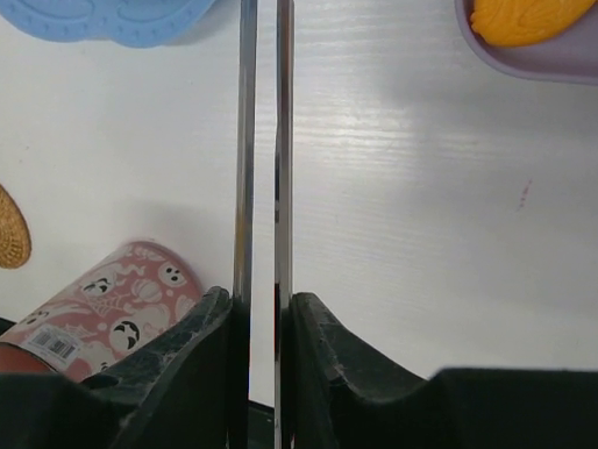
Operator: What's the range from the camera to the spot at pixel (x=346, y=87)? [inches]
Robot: Roughly 9 in.
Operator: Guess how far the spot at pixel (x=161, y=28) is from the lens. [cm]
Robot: Roughly 22 cm.
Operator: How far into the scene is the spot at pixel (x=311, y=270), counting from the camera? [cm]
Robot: Roughly 29 cm.
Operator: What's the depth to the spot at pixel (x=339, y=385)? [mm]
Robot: Roughly 68 mm.
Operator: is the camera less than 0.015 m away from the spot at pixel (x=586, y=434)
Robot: No.
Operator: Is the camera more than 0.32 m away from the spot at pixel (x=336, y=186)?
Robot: No.
